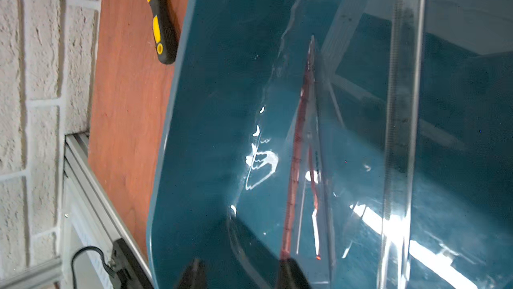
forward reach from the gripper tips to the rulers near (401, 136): 4.6 cm
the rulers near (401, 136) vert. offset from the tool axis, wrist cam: 2.8 cm up
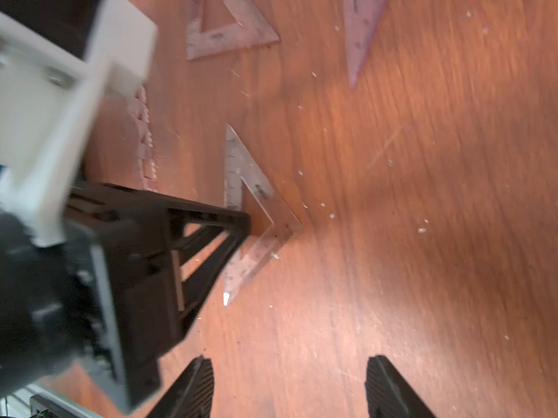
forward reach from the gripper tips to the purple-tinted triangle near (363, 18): 9.6 cm
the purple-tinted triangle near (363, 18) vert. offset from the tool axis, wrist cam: 10.7 cm up
